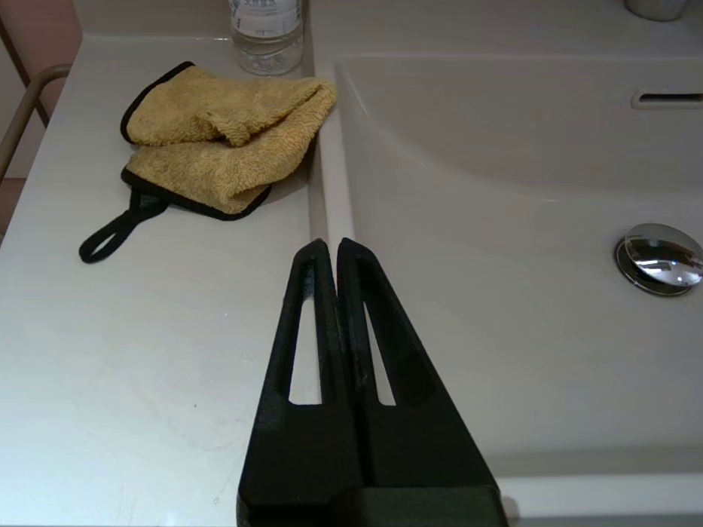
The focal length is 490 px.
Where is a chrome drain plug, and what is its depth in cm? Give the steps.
Position in the image: (662, 257)
Endpoints: (631, 230), (690, 289)
Apparent size = sqrt((690 - 631)**2 + (289 - 230)**2) = 83 px
True size ~ 6.5 cm
Distance = focal length * true size / apparent size = 490 * 6.5 / 83 = 38.4 cm
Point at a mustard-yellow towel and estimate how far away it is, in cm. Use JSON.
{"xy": [216, 142], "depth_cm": 33.9}
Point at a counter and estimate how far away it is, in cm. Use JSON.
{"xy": [108, 363], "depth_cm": 28.5}
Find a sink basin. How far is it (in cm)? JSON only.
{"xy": [522, 338], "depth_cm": 36.0}
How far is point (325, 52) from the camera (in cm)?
40.0
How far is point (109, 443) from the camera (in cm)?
25.8
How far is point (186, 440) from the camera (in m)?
0.259
